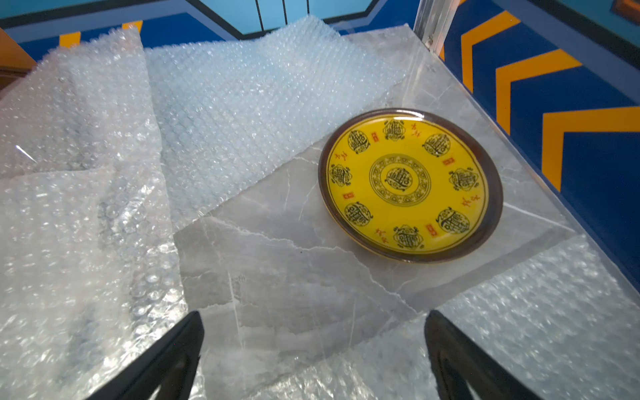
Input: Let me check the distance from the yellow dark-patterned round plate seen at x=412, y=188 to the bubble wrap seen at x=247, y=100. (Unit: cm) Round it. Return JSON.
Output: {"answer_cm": 19}
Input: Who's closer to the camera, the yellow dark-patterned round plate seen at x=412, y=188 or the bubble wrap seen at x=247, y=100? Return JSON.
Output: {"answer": "yellow dark-patterned round plate"}
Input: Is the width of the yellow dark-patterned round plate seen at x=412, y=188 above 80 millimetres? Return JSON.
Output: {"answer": true}
